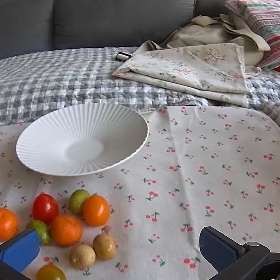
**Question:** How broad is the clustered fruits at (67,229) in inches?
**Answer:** 1.5 inches.

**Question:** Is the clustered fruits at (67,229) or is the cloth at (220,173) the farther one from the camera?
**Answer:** The cloth.

